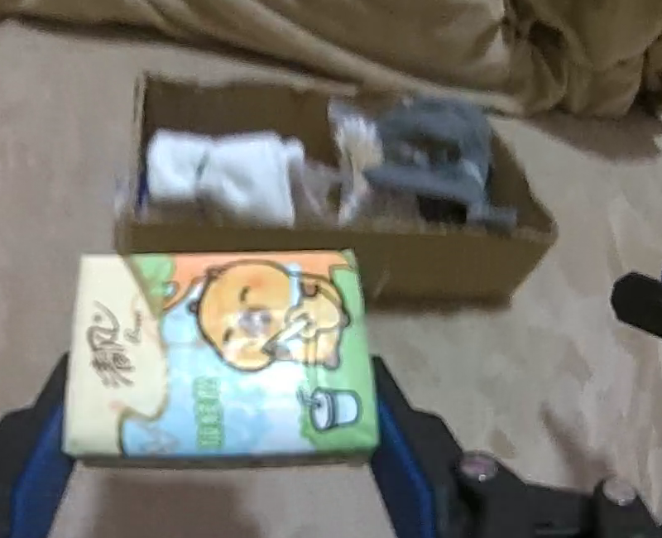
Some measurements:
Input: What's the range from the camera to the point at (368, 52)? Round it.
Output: Approx. 46 centimeters.
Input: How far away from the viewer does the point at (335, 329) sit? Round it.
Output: Approx. 10 centimeters.
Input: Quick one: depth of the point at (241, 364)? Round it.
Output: Approx. 10 centimeters.
